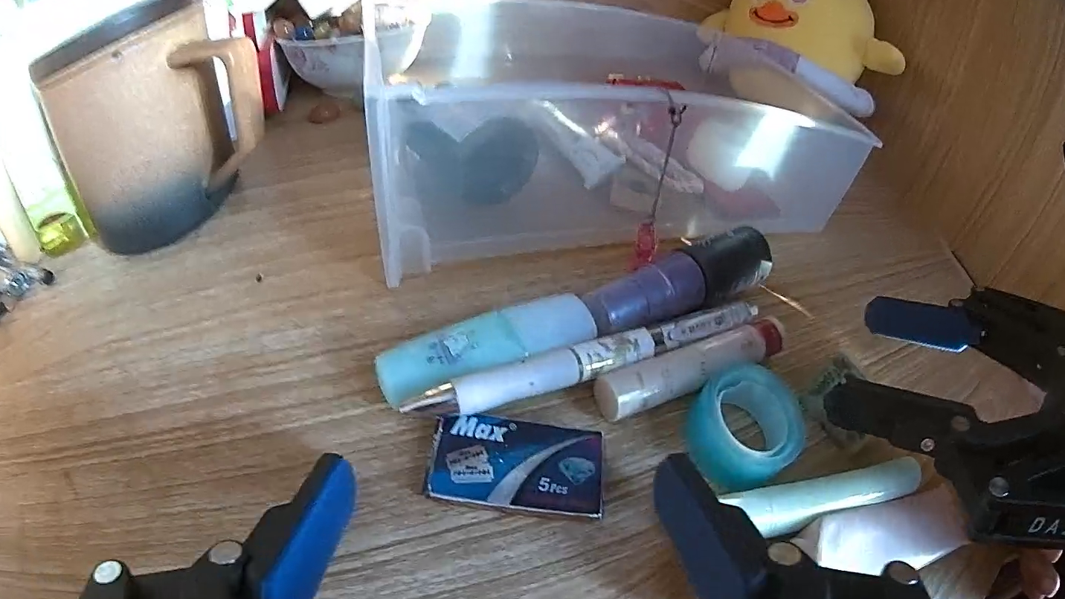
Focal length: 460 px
In the picture, is moving to the teal tape roll from the centre a move away from or towards the right edge? Answer: Towards
Suppose the lens faces north horizontally: is the teal tape roll more to the west or east of the image centre? Answer: East
Scanning the photo bottom row first and moving up, which gets encountered later, the teal tape roll or the brown mug? Answer: The brown mug
